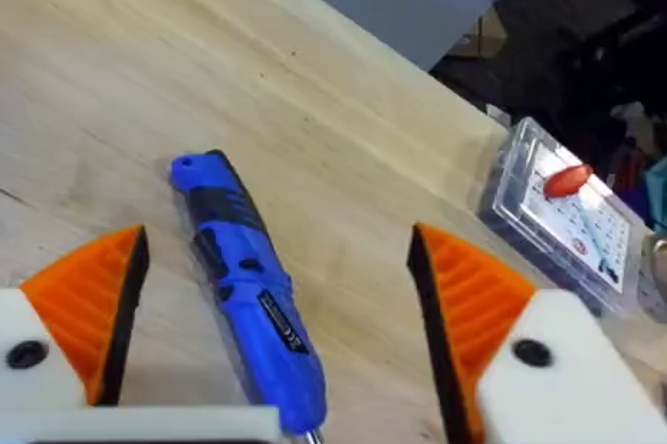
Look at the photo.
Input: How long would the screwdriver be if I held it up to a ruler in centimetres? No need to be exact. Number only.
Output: 20
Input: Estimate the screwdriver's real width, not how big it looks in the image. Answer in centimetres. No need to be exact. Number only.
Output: 5
